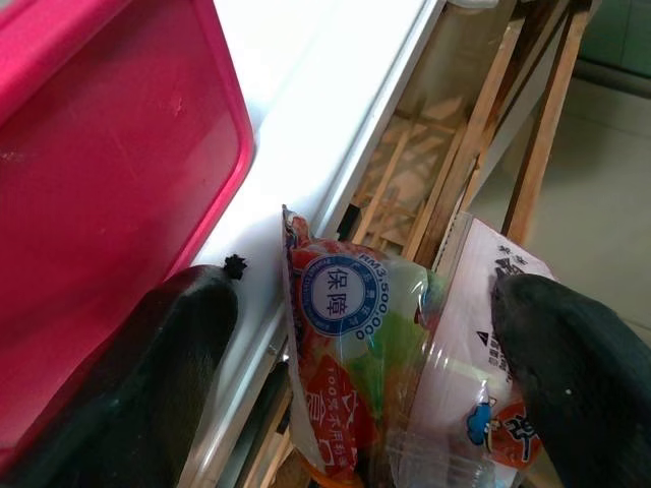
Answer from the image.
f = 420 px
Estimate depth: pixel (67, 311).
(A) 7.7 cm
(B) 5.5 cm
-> (A) 7.7 cm
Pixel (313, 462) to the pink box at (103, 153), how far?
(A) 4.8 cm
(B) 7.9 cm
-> (B) 7.9 cm
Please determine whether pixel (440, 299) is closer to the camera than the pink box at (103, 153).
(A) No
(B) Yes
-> (A) No
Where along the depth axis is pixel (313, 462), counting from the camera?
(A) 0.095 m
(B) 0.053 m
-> (A) 0.095 m
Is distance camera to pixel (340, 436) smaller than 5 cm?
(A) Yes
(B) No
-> (B) No
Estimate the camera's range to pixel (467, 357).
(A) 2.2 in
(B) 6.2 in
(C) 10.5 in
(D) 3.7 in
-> (D) 3.7 in
